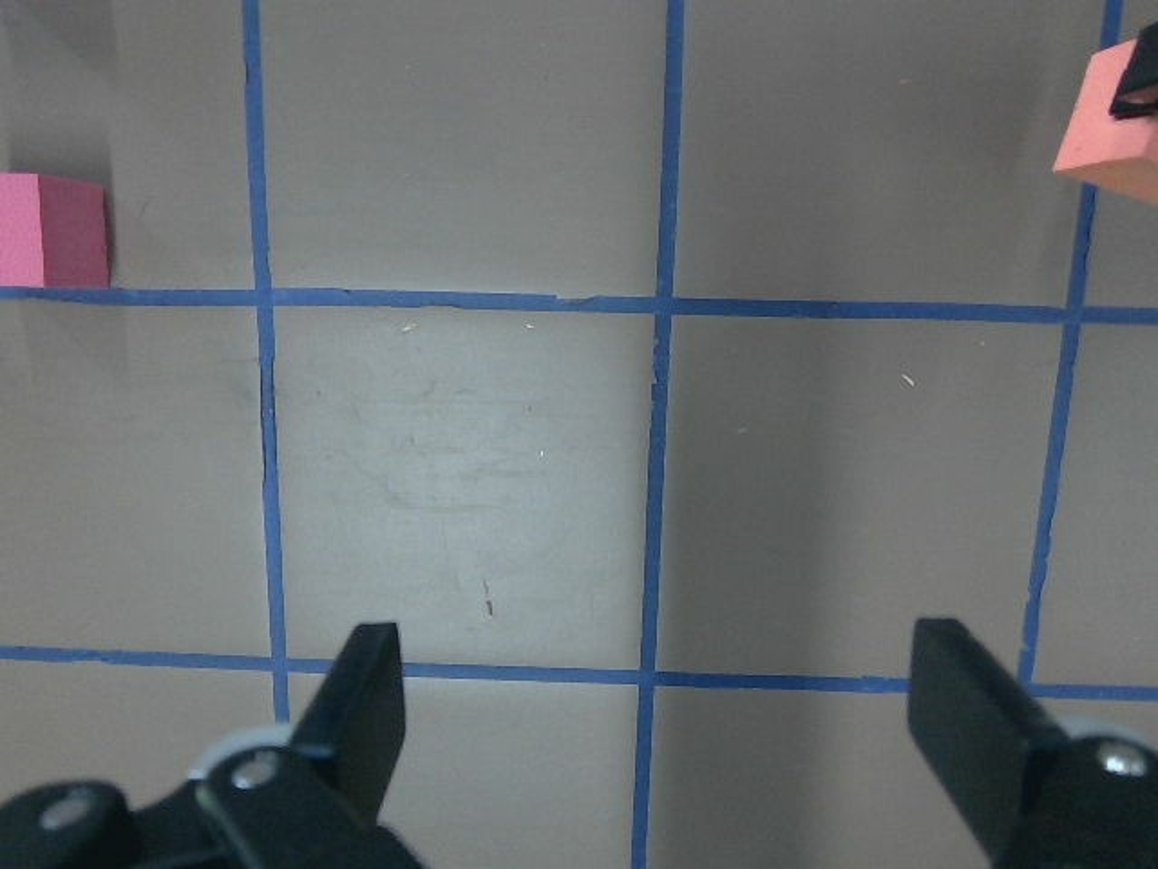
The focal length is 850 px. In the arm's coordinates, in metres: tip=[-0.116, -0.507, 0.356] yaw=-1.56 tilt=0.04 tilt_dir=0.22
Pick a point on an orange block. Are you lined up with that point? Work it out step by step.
Orange block: pixel (1108, 152)
Where the gripper would land: (631, 399)
Error right in the picture: about 0.183 m
Error up in the picture: about 0.115 m
Picture right, in the arm's axes = (cos(yaw), sin(yaw)) = (cos(-1.56), sin(-1.56)) = (0.011, -1.000)
Picture up, in the arm's axes = (-sin(yaw), cos(yaw)) = (1.000, 0.011)
Move = error right * picture right + error up * picture up = 0.183 * (0.011, -1.000) + 0.115 * (1.000, 0.011) = (0.117, -0.182) m
Goal = tip + move = (-0.116, -0.507) + (0.117, -0.182) = (0.001, -0.689) m
Length of the move = sqrt(0.117^2 + (-0.182)^2) = 0.216 m
Lined up (within 0.02 m)? 0.216 >= 0.02, so no
